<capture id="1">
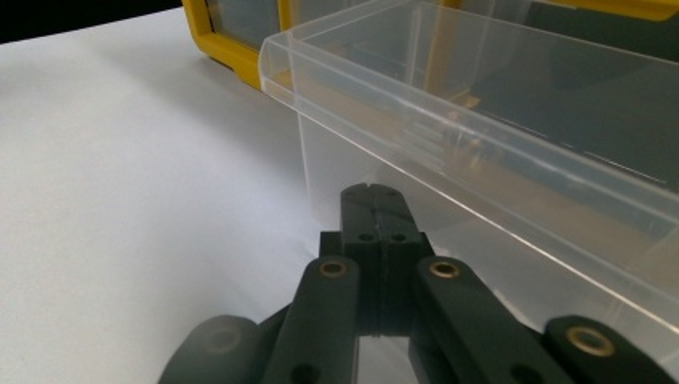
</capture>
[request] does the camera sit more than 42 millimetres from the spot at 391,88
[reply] Yes.
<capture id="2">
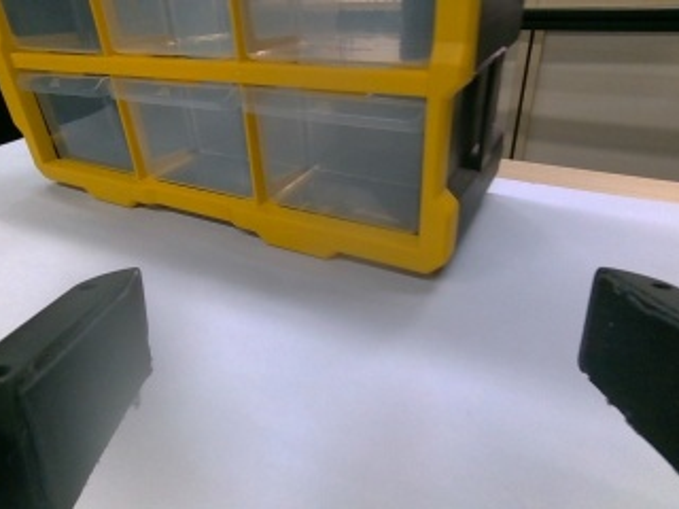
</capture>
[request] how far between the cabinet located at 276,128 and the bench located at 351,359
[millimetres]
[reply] 152 millimetres.
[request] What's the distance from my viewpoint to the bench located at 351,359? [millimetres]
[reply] 229 millimetres.
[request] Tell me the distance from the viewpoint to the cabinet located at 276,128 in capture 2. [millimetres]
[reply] 290 millimetres.
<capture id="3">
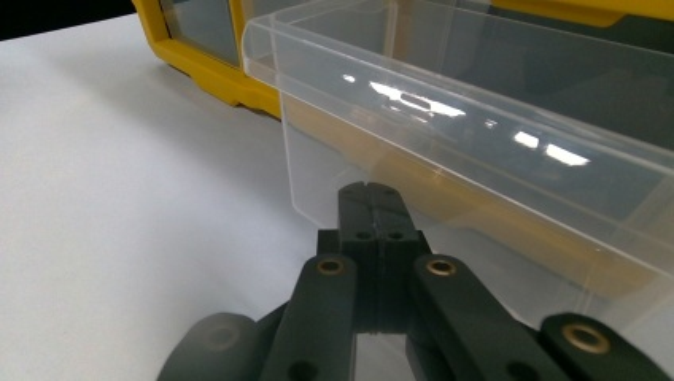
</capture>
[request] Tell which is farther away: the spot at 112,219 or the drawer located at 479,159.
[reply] The spot at 112,219.
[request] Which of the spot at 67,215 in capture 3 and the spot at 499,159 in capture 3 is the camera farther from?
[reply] The spot at 67,215 in capture 3.
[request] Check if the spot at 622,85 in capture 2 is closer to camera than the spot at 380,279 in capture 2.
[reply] No.
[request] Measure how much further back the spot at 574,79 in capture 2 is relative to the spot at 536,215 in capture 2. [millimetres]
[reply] 734 millimetres.
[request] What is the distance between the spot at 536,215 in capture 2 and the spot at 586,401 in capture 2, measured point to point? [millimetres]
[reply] 175 millimetres.
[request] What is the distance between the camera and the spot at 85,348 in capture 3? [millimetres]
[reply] 133 millimetres.
